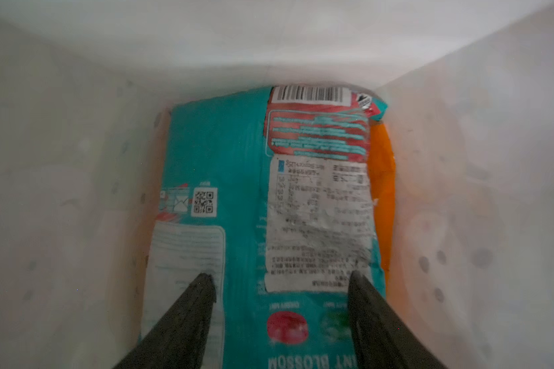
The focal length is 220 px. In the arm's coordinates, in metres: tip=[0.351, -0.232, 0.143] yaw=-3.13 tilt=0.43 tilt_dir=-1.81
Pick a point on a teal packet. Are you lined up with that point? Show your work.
Teal packet: pixel (265, 220)
Going straight down, the gripper lands at: (276, 288)
Error right in the image ≈ -0.005 m
Error up in the image ≈ 0.027 m
Image right, in the arm's axes = (cos(yaw), sin(yaw)) = (cos(-3.13), sin(-3.13)) = (-1.000, -0.012)
Image up, in the arm's axes = (-sin(yaw), cos(yaw)) = (0.012, -1.000)
Move = error right * image right + error up * image up = -0.005 * (-1.000, -0.012) + 0.027 * (0.012, -1.000) = (0.005, -0.027) m
Goal = tip + move = (0.351, -0.232) + (0.005, -0.027) = (0.356, -0.259) m
Length of the move = sqrt(0.005^2 + (-0.027)^2) = 0.027 m
Lined up (within 0.02 m)? 0.027 >= 0.02, so no
